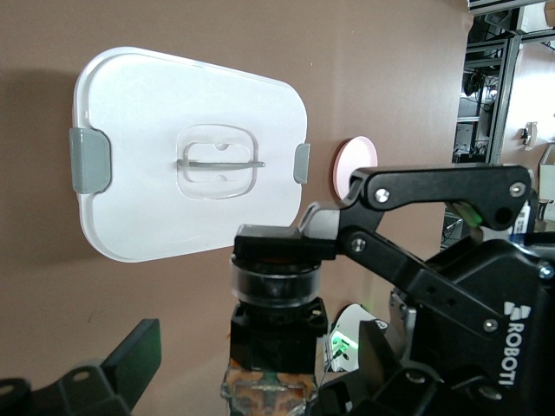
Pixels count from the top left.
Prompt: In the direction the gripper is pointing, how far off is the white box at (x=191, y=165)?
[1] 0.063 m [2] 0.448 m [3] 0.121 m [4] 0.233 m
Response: [4]

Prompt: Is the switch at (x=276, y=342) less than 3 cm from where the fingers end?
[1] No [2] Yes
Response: [2]

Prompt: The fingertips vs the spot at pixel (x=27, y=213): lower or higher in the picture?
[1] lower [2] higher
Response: [1]

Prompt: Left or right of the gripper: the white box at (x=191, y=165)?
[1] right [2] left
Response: [2]

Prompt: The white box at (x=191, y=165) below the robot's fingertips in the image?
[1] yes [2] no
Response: [2]

